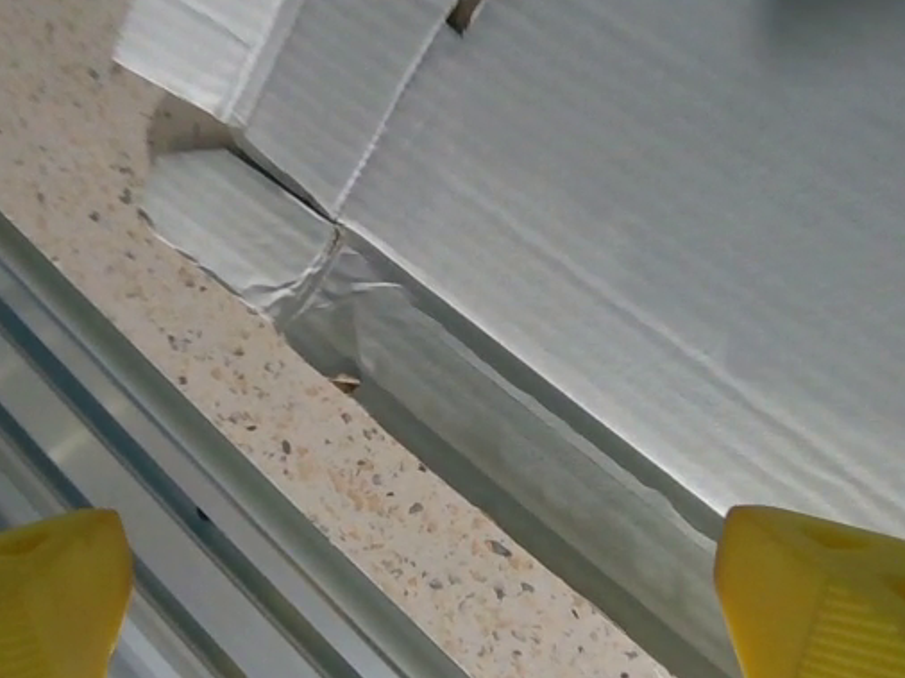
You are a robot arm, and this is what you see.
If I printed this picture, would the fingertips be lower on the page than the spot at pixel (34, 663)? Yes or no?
no
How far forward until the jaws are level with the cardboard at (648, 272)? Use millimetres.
44mm
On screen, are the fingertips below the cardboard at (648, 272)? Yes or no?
yes
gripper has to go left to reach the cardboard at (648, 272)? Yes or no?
no
